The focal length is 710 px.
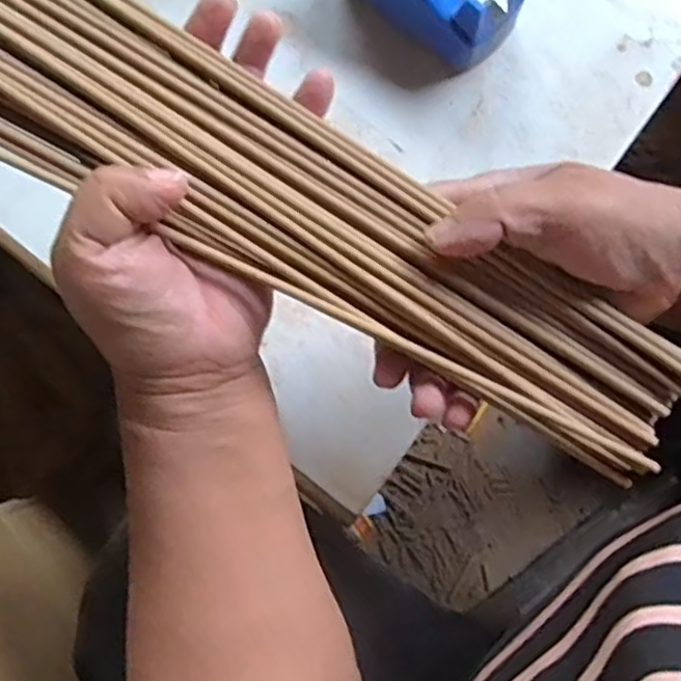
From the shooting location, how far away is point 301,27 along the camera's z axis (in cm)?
39.2

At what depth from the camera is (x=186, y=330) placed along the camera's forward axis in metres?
0.248

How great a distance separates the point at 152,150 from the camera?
244 millimetres

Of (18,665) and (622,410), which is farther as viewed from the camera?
(18,665)

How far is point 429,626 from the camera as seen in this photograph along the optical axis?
41.0cm

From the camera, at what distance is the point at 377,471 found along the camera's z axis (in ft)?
1.176

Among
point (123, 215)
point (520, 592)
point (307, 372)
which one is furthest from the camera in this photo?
point (520, 592)

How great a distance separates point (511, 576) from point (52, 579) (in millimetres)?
497

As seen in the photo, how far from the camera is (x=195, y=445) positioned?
0.868ft

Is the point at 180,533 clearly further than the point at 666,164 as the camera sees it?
No

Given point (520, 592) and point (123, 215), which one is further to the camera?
point (520, 592)

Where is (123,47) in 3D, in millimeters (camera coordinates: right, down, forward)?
(-79, -107, 248)

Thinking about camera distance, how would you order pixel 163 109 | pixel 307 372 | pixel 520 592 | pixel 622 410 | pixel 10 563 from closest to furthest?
pixel 163 109 < pixel 622 410 < pixel 307 372 < pixel 10 563 < pixel 520 592

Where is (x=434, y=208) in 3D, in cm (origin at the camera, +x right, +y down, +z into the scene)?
(3.6, -5.0, 26.5)

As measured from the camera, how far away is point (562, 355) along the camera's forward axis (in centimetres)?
27.9

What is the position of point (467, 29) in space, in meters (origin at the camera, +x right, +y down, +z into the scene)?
(0.067, -0.163, 0.358)

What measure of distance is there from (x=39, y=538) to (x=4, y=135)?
293 mm

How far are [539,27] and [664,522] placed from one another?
27.6 cm

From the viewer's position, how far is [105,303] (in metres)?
0.231

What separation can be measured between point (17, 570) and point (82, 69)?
0.297 metres

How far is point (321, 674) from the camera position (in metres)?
0.284

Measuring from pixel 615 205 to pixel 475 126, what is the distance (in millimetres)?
158

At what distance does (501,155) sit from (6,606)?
0.363m
